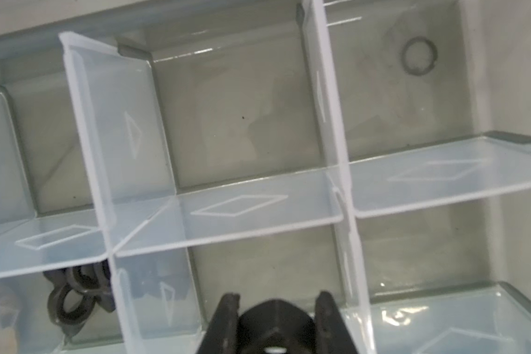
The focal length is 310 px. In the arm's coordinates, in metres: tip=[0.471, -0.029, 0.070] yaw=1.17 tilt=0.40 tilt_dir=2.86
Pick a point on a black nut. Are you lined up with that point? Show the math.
Black nut: at (276, 329)
Going straight down, the gripper lands at: (277, 316)
Error right in the picture ≈ 0.000 m
Error up in the picture ≈ 0.005 m, ignoring height (the point only appears below the landing spot because of the viewpoint)
Picture right, in the arm's axes = (cos(yaw), sin(yaw)) = (cos(1.17), sin(1.17)) = (0.390, 0.921)
Picture up, in the arm's axes = (-sin(yaw), cos(yaw)) = (-0.921, 0.390)
Move = error right · picture right + error up · picture up = 0.000 · (0.390, 0.921) + 0.005 · (-0.921, 0.390) = (-0.005, 0.002) m
Goal = tip + move = (0.471, -0.029) + (-0.005, 0.002) = (0.466, -0.027) m
Distance to move = √((-0.005)² + 0.002²) = 0.005 m
Lined up (within 0.02 m)? 0.005 < 0.02, so yes
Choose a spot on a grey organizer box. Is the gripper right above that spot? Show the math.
Grey organizer box: at (258, 152)
Going straight down, the gripper lands at: (277, 316)
Error right in the picture ≈ -0.012 m
Error up in the picture ≈ 0.042 m
Picture right, in the arm's axes = (cos(yaw), sin(yaw)) = (cos(1.17), sin(1.17)) = (0.390, 0.921)
Picture up, in the arm's axes = (-sin(yaw), cos(yaw)) = (-0.921, 0.390)
Move = error right · picture right + error up · picture up = -0.012 · (0.390, 0.921) + 0.042 · (-0.921, 0.390) = (-0.043, 0.005) m
Goal = tip + move = (0.471, -0.029) + (-0.043, 0.005) = (0.428, -0.024) m
Distance to move = √((-0.043)² + 0.005²) = 0.043 m
Lined up (within 0.02 m)? 0.043 ≥ 0.02, so no
